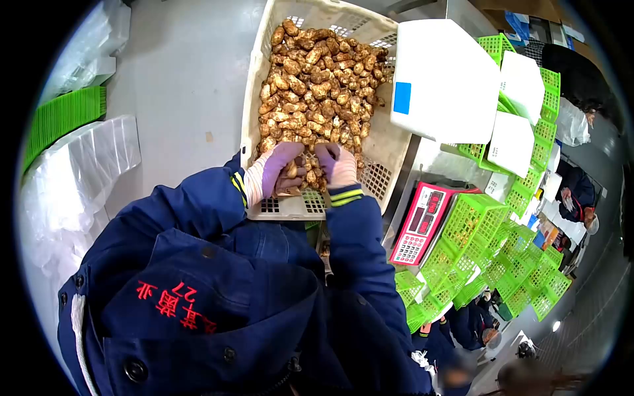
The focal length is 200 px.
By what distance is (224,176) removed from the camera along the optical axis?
0.28 metres

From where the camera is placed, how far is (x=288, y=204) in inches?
18.47

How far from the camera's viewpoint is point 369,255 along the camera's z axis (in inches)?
14.33

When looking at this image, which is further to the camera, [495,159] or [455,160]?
[455,160]

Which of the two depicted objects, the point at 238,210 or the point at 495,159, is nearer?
the point at 238,210

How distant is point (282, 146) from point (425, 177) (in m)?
0.42

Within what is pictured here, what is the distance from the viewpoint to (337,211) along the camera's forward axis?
38.5cm

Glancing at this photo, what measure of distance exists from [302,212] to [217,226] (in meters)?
0.21

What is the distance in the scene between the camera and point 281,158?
0.34 meters

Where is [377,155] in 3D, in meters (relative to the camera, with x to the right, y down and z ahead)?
(0.130, -0.150, 0.526)

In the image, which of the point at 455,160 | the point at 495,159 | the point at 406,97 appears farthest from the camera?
the point at 455,160

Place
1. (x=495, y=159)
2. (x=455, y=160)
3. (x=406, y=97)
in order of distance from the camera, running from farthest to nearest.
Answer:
(x=455, y=160)
(x=495, y=159)
(x=406, y=97)

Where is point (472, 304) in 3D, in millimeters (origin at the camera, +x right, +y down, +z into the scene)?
(1301, 845, 1350)

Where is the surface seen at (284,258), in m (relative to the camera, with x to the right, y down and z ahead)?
(-0.083, 0.088, 0.363)

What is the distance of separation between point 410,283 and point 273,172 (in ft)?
2.26

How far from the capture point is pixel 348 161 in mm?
398

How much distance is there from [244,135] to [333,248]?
0.27 meters

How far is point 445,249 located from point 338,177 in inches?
15.66

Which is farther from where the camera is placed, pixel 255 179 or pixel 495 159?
pixel 495 159

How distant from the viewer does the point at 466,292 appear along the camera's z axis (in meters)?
1.27

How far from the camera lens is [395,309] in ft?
1.02

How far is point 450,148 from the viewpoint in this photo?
521 millimetres

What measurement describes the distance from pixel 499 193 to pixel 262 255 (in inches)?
35.39
